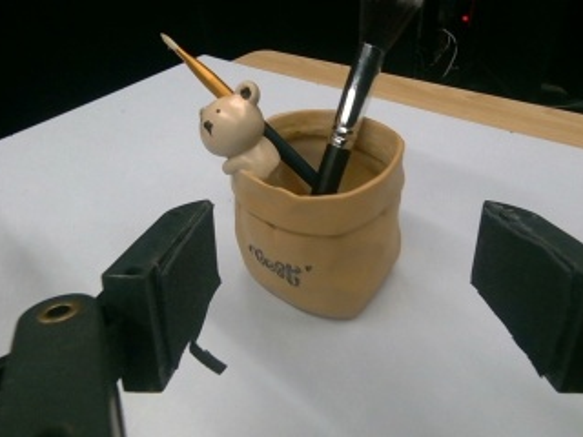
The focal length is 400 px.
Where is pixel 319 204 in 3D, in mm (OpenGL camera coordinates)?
(11, 5, -146)

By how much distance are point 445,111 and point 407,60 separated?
1.340m

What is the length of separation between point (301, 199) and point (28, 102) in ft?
3.387

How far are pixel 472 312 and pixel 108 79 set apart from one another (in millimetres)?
1127

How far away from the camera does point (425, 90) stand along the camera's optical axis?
42.0 cm

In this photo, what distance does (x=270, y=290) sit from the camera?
0.673 ft

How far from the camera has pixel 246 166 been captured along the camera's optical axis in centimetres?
16.4

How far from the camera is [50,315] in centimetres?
6.7

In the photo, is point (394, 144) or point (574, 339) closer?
point (574, 339)

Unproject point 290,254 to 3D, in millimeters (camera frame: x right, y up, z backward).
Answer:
(0, -15, -169)

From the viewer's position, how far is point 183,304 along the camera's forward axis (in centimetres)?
7.8

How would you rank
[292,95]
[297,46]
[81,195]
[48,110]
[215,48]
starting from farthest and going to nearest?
[297,46] > [215,48] > [48,110] > [292,95] > [81,195]

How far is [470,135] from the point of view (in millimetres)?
303

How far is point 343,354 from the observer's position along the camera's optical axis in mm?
180

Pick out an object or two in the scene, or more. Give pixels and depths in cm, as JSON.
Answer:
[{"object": "pot", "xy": [321, 241], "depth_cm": 15.8}, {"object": "orange-tipped pencil", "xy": [197, 66], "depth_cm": 17.4}]

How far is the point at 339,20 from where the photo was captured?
4.608 feet

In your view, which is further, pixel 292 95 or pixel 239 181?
pixel 292 95

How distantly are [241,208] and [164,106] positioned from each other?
28.7 centimetres
